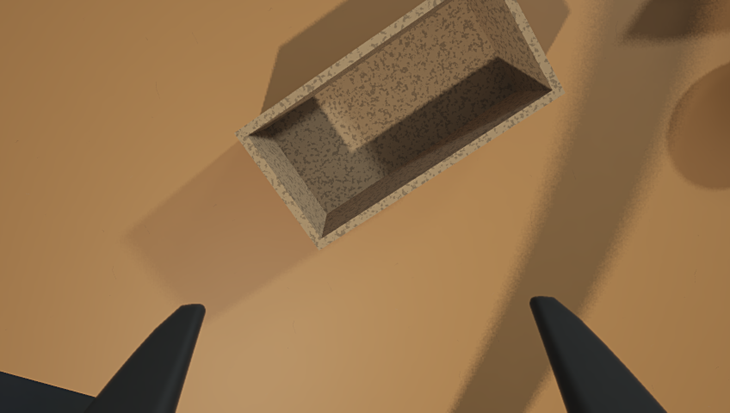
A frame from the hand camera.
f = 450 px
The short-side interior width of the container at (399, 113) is 8.7 cm.
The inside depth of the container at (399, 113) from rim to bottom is 6.8 cm.
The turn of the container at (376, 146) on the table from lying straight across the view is 33 deg.
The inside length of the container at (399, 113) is 18.6 cm.
